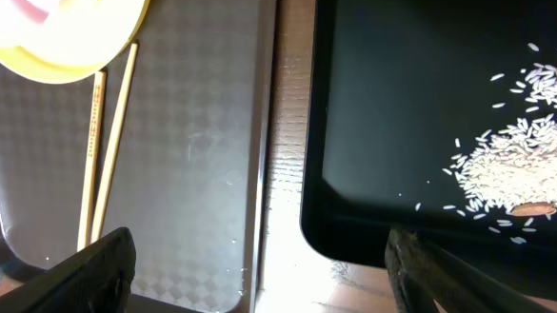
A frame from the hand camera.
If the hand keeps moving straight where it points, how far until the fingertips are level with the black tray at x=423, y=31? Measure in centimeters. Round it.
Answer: 13 cm
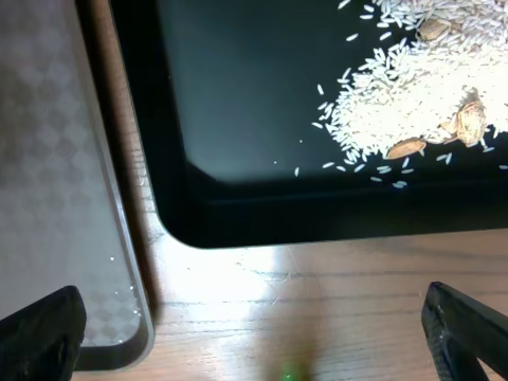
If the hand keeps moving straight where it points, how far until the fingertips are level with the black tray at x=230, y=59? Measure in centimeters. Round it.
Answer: 13 cm
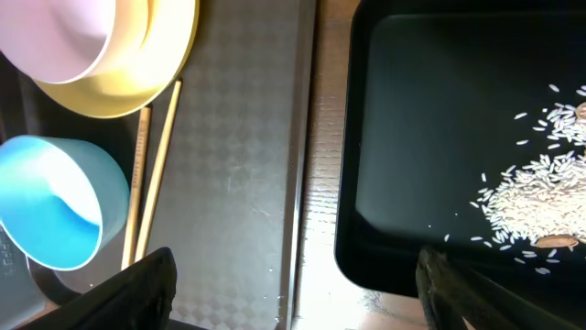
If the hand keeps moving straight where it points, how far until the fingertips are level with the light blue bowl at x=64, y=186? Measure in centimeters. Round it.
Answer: 19 cm
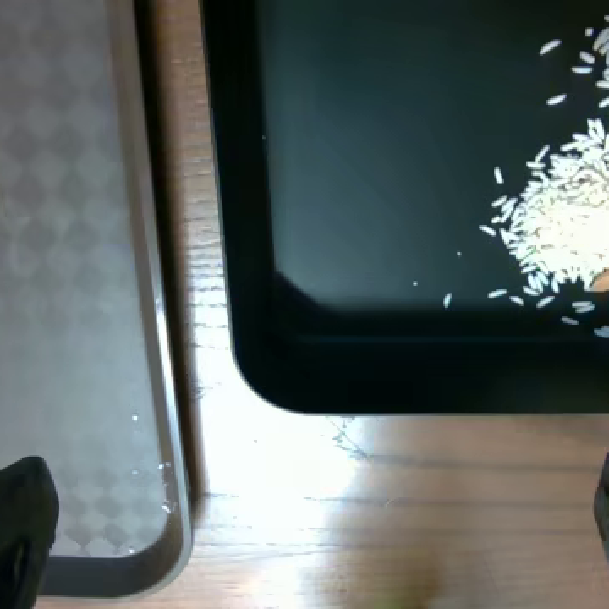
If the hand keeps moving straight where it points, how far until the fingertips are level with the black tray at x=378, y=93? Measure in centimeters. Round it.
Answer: 13 cm
